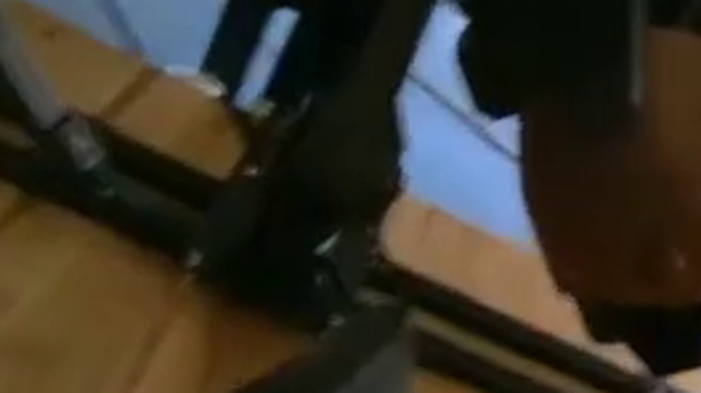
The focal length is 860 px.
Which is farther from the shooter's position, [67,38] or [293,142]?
[67,38]

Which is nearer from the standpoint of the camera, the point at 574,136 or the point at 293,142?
the point at 574,136

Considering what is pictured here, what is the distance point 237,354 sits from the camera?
0.615m

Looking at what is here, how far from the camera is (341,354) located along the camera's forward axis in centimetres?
8.8

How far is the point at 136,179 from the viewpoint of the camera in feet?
2.224

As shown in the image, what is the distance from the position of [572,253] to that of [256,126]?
639 mm

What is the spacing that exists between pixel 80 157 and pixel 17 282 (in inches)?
3.51

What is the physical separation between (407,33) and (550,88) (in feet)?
1.449

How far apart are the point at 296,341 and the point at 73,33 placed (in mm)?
334

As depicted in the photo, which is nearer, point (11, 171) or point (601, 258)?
point (601, 258)

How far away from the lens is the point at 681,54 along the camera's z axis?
0.138 meters

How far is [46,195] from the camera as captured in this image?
0.647m

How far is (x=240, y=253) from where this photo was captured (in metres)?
0.649

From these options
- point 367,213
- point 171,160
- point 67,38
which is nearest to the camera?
point 367,213

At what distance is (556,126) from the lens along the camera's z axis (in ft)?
0.469

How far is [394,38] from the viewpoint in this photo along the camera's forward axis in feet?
1.881

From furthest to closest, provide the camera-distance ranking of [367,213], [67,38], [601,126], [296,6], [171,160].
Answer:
1. [296,6]
2. [67,38]
3. [171,160]
4. [367,213]
5. [601,126]

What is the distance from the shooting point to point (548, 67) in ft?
0.464

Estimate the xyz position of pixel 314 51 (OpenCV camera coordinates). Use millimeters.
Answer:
(-32, -149, 909)

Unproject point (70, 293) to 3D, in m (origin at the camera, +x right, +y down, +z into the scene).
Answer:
(-0.172, 0.061, 0.604)

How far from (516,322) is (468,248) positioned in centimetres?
8.9

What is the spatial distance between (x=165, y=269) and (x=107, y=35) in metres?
0.254

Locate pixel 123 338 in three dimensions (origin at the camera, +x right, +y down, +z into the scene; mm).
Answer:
(-138, 90, 593)
